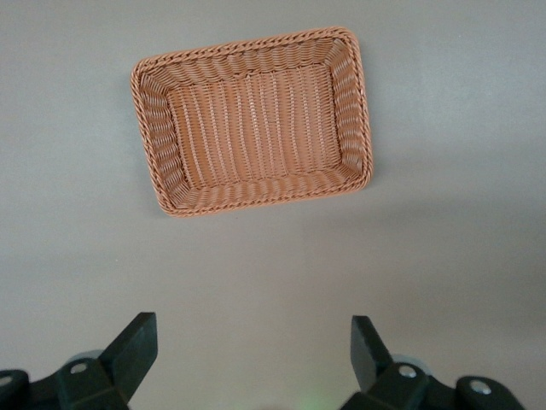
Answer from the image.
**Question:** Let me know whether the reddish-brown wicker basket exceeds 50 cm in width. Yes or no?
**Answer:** no

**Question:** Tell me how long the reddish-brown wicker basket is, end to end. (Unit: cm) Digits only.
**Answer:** 34.2

